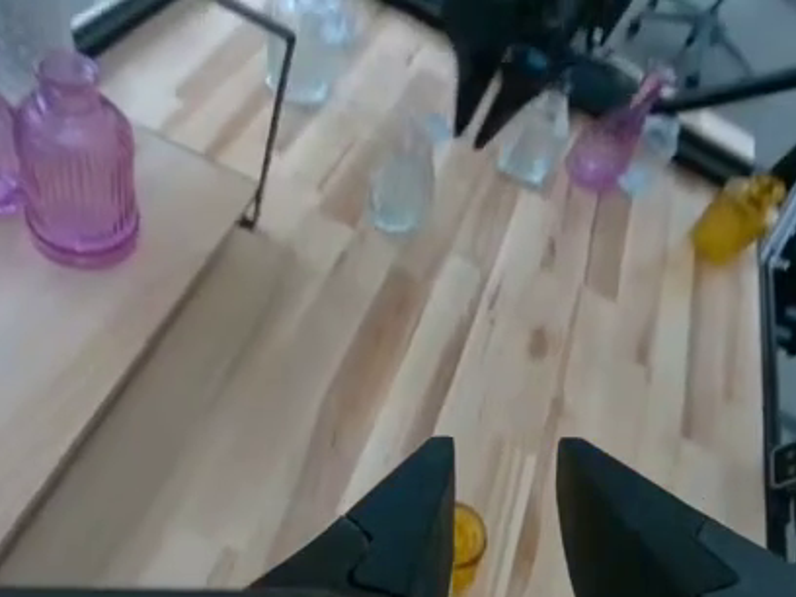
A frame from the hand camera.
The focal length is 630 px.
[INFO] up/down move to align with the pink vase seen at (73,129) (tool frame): 6 cm up.
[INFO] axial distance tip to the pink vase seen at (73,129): 27 cm.
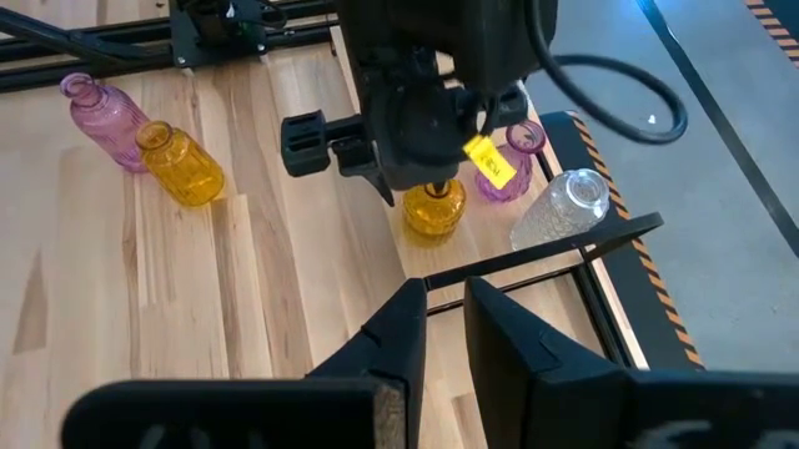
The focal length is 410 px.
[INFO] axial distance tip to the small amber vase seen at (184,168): 33 cm.
